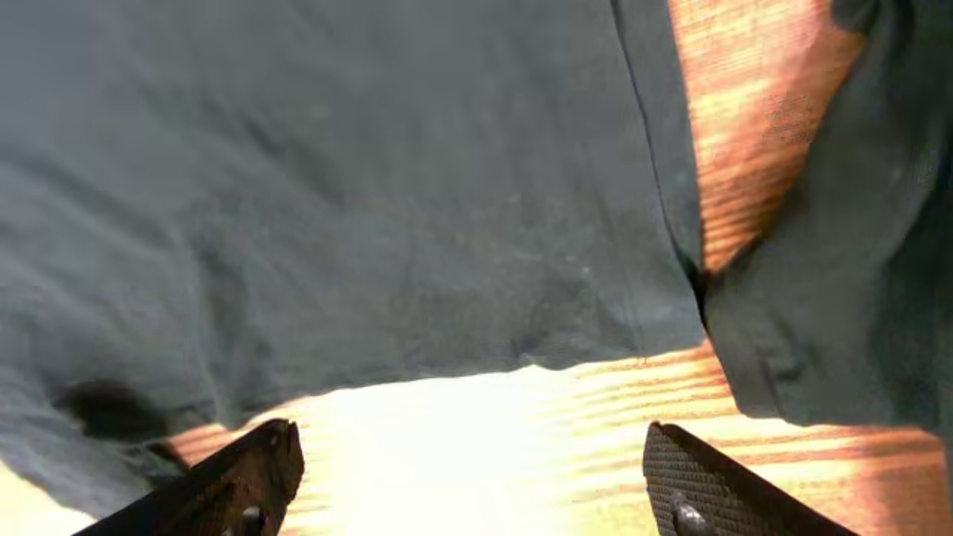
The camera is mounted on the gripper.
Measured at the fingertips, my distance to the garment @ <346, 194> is 5 inches.
